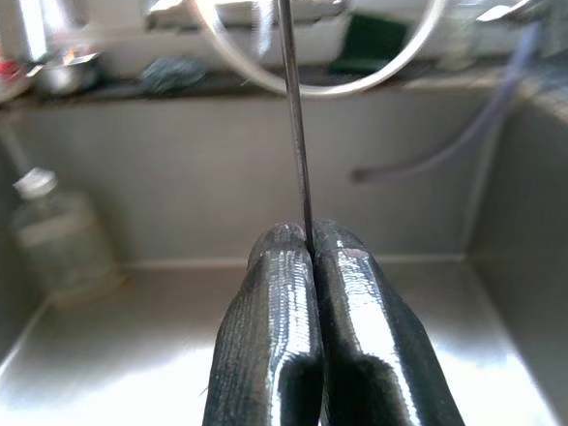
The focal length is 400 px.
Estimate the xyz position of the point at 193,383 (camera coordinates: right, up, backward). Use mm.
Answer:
(-89, -167, -376)

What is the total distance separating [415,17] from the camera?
1.252 ft

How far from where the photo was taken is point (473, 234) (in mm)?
448

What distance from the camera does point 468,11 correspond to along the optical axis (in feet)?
1.208

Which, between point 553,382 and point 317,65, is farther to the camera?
point 317,65

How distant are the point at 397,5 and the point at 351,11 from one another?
0.045m

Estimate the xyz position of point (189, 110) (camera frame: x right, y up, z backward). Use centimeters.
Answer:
(-9.8, 10.6, -39.5)

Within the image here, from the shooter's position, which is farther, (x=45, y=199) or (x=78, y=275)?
(x=78, y=275)

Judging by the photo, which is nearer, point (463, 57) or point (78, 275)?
point (463, 57)

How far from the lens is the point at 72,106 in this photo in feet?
1.283

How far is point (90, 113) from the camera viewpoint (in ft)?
1.317

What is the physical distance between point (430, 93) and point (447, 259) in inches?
8.25

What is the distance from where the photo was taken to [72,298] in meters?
0.455

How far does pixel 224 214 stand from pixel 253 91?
0.504 feet

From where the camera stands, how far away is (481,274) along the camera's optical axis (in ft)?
1.426

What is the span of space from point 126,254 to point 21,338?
0.473 ft

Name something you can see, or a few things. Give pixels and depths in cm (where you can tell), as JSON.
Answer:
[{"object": "small clear bottle", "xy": [61, 233]}, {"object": "green sponge", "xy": [373, 56], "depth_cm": 39.2}, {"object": "thin metal rod", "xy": [295, 105]}]

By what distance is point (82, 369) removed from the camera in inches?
15.47
